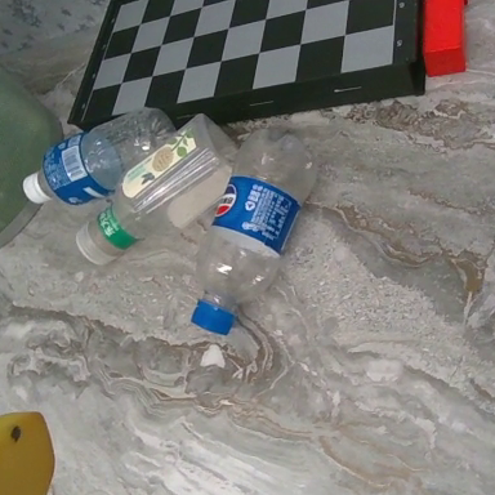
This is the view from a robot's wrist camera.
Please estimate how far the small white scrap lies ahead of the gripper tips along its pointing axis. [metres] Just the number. 0.248
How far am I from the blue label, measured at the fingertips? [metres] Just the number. 0.433
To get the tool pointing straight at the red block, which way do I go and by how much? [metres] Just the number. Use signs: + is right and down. (+0.129, -0.069)
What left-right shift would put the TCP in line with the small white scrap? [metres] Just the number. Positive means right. -0.055
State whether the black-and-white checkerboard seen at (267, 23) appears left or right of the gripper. left
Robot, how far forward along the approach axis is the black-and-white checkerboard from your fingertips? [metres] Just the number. 0.431
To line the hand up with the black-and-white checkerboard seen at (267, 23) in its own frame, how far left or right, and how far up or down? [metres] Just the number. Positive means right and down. (-0.013, -0.058)
